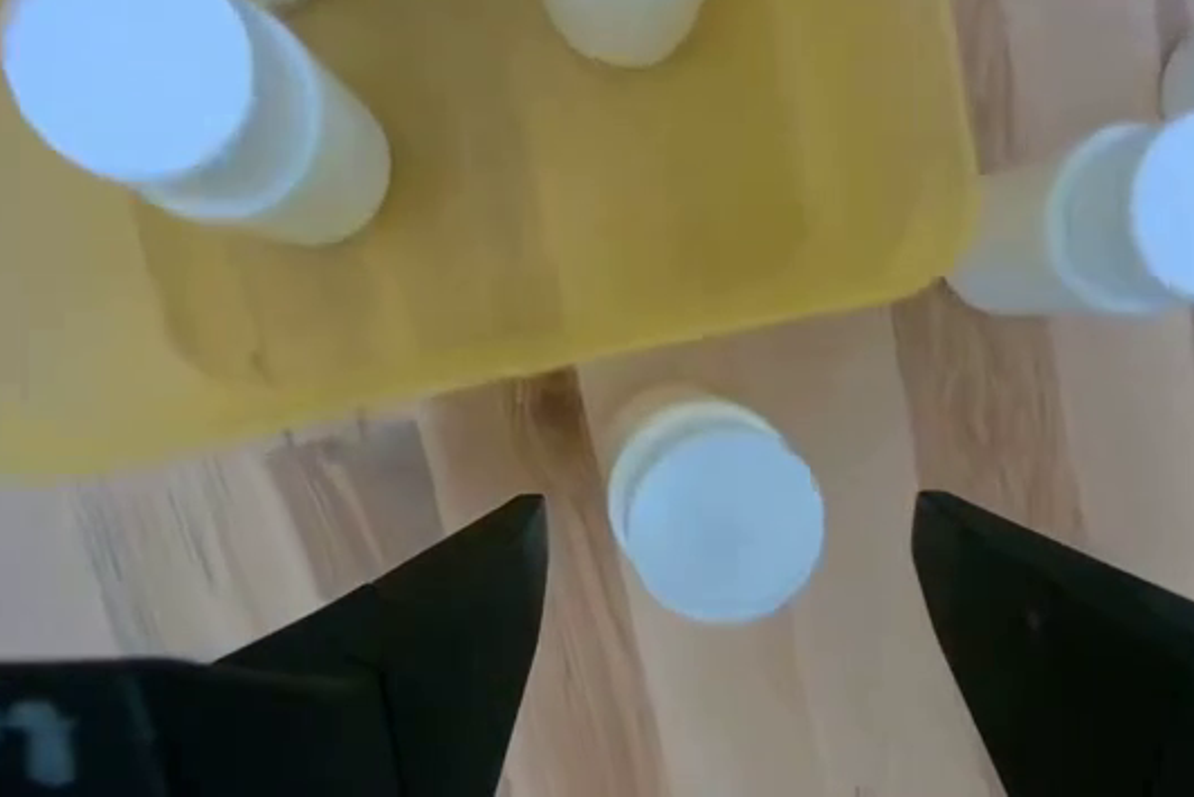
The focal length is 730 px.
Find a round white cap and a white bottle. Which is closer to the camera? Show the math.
Round white cap: at (124, 57), depth ≈ 10.9 cm
White bottle: at (625, 25), depth ≈ 15.8 cm
Compare the depths: 10.9 < 15.8
Closer to the camera: round white cap
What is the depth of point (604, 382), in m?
0.193
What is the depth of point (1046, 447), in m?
0.210
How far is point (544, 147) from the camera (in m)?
0.186
